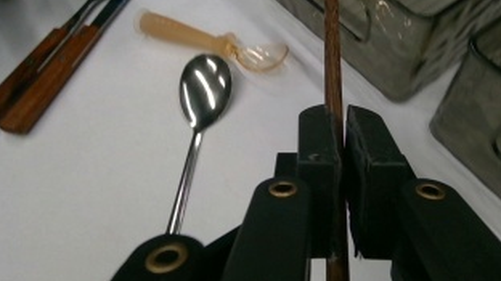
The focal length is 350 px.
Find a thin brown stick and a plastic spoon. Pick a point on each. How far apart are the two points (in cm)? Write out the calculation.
Thin brown stick: pixel (338, 260), depth ≈ 8.1 cm
Plastic spoon: pixel (260, 58), depth ≈ 25.5 cm
Offset across the image ≈ 8.1 cm
Depth offset = 25.5 − 8.1 = 17.4 cm
Distance = √(offset across the image² + depth offset²) = √(8.1² + 17.4²) = 19.2 cm
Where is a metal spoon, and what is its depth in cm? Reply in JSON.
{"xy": [206, 76], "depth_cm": 23.2}
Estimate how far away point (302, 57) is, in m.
0.26
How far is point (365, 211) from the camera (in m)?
0.07
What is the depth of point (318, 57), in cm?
25.4
